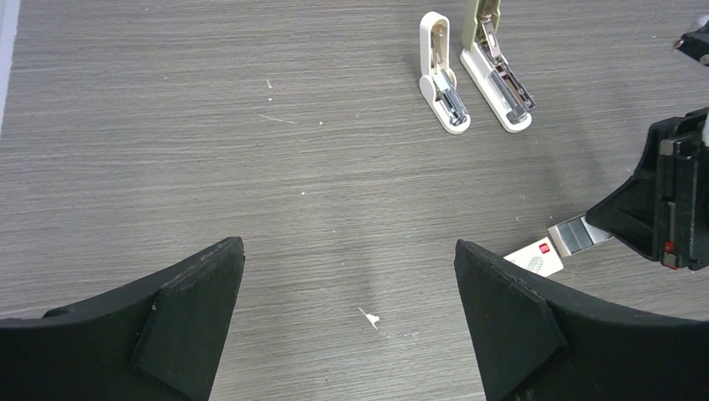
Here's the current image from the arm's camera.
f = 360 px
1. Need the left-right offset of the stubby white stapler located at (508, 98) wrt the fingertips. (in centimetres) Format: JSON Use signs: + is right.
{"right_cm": 15.7}
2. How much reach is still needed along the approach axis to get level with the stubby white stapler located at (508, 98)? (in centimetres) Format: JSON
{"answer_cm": 22.6}
